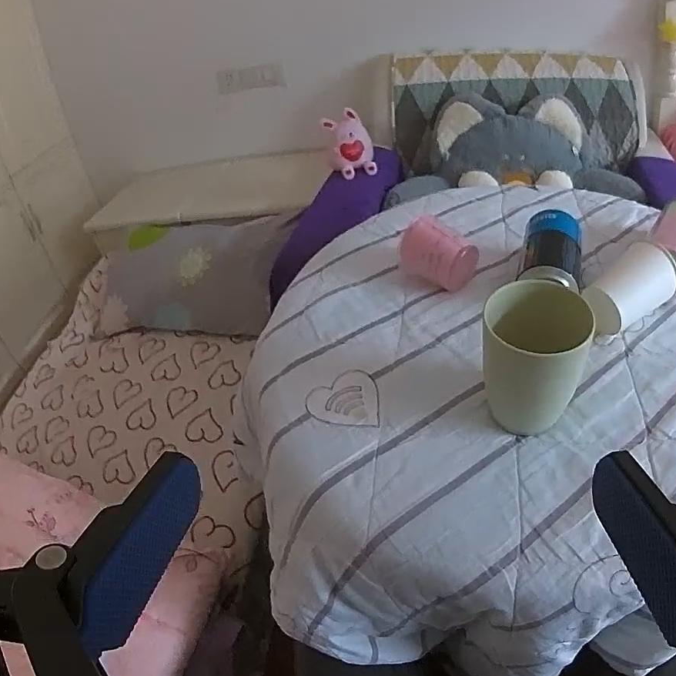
In the horizontal range covered by the dark blue can seen at 550,237 and the small pink cup seen at 435,252, is the dark blue can seen at 550,237 at the left or right end?
Right
If the dark blue can seen at 550,237 should be pushed toward the small pink cup seen at 435,252, do the fingers go on its left or right side in the camera image?
Right
Measuring sideways from the white paper cup seen at 640,279, which edge of the frame, left or right, could a ruler reach only in the longest distance?
Left
Suppose a robot drags the pale green cup seen at 538,328 a little to the left. Relative to the image, is that toward the centre or away from the centre?
Toward the centre
